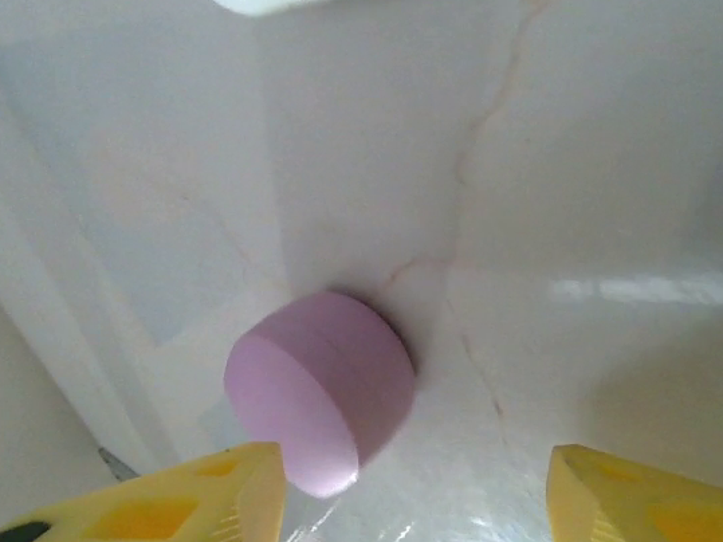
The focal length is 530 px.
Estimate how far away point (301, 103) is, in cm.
10.0
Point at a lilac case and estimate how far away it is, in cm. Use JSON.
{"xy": [325, 392], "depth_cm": 9.8}
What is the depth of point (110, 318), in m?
0.28
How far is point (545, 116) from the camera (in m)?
0.07
